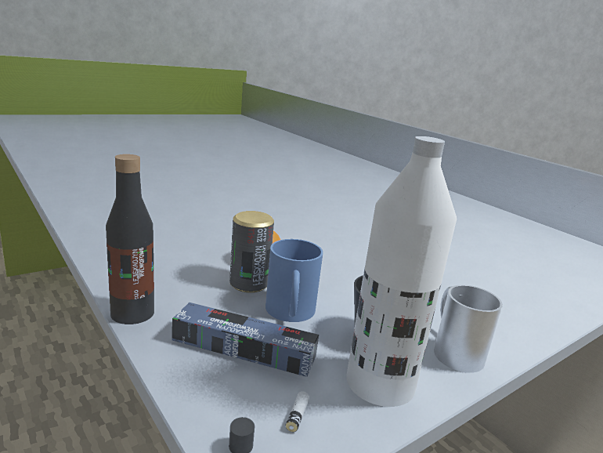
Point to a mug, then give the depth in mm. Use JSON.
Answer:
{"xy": [293, 276], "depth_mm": 657}

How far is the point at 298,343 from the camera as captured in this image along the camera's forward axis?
59.6 cm

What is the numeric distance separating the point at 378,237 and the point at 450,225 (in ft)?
0.247

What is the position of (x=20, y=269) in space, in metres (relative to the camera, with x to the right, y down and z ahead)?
(-1.247, 0.193, 2.098)

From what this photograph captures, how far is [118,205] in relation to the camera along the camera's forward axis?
1.990 ft

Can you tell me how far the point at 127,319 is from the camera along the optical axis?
0.654m

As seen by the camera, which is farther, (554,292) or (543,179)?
(543,179)

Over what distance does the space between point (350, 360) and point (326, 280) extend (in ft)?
0.872

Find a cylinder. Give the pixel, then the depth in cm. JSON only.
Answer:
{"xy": [241, 436], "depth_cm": 46.2}

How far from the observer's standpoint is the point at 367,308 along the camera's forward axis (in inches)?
20.98

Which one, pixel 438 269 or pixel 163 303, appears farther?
pixel 163 303

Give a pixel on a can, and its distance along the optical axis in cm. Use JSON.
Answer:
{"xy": [250, 251], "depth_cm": 74.0}

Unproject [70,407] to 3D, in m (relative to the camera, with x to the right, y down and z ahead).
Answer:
(-0.696, 0.545, 1.423)

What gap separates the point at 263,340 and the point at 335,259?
0.358 m

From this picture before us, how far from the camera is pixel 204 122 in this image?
2.146m

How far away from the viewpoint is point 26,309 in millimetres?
1861

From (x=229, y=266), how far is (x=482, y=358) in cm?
44.9

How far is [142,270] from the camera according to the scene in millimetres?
637

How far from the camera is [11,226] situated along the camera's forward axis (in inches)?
79.29

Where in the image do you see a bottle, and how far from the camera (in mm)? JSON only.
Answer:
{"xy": [130, 247], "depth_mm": 615}

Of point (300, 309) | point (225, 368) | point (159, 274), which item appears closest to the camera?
point (225, 368)
